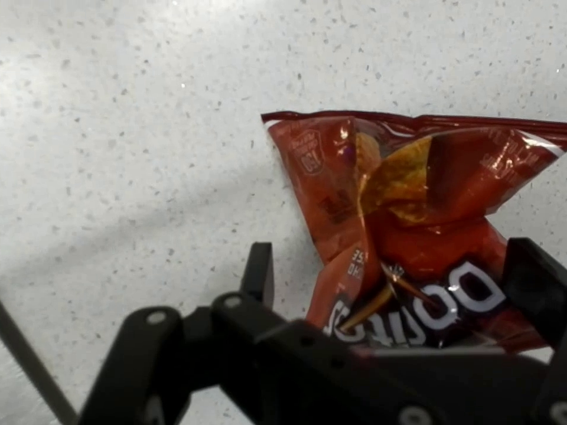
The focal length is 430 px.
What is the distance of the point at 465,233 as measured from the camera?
0.176 metres

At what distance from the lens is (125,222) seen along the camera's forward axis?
20.5 centimetres

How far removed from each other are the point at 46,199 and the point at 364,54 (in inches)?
6.47

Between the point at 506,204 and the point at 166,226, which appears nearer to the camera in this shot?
the point at 166,226

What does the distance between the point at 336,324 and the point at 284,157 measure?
0.082 meters

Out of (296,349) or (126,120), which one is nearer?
(296,349)

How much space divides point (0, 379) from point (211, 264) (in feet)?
0.341

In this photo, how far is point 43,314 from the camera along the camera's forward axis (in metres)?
0.204

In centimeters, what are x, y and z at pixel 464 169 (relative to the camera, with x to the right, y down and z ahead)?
(7.2, -1.7, 16.8)

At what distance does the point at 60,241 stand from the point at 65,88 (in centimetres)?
6.7

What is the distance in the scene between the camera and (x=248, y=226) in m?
0.217

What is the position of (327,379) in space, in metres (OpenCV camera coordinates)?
(0.008, 0.031, 0.081)

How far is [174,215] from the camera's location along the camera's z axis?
0.686ft

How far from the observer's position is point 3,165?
192mm

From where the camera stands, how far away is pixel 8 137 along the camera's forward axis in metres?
0.191

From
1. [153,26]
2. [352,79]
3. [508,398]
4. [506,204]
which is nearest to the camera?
[508,398]

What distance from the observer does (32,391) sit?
20.3 centimetres

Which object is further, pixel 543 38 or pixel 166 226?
pixel 543 38

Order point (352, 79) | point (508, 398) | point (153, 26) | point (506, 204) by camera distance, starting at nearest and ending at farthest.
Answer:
point (508, 398) → point (153, 26) → point (352, 79) → point (506, 204)

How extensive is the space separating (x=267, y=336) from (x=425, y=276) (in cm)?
8.9

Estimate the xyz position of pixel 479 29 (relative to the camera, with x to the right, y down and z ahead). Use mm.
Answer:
(105, -98, 228)

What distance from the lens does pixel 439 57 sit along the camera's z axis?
0.740 feet

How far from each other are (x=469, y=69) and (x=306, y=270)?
140 mm
